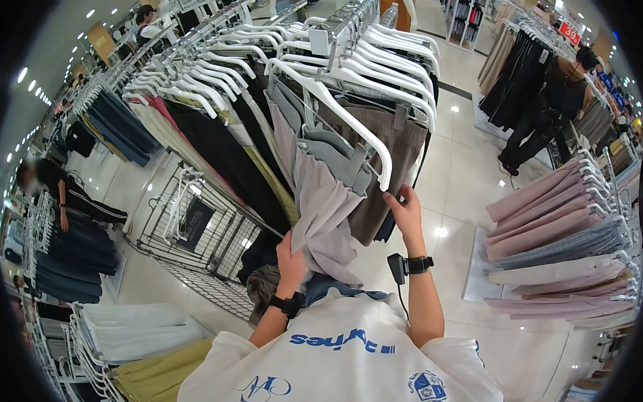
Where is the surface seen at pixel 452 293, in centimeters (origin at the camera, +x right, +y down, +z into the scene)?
(92.3, 65.6, 123.1)

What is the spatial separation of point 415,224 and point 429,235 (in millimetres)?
1159

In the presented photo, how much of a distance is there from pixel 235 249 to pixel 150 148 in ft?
5.053

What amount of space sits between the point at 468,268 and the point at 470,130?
48.97 inches

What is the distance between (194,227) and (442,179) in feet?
5.655

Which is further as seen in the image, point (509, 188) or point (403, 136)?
point (509, 188)

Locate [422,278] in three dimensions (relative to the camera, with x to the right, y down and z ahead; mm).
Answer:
(212, 164, 402)

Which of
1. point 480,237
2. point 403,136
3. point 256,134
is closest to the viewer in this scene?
point 403,136

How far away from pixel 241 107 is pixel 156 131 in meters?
0.548

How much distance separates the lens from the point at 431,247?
4.558 feet

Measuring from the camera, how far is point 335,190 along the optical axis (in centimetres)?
35.8

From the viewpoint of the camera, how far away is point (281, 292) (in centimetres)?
45.9

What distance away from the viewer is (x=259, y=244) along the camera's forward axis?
101.6cm

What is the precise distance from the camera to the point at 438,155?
5.121ft

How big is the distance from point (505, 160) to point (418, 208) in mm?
1641

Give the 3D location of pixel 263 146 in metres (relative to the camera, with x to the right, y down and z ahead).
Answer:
(-0.172, -0.161, 0.610)

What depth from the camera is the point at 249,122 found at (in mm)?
528

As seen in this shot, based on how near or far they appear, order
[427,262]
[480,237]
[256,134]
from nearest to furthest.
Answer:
[427,262] < [256,134] < [480,237]

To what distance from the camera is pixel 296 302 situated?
0.483 m

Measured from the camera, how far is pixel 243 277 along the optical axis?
3.193 feet

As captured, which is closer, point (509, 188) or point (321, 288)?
point (321, 288)

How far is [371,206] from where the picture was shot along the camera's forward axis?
69.4 centimetres

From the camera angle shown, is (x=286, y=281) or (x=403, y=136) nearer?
(x=403, y=136)
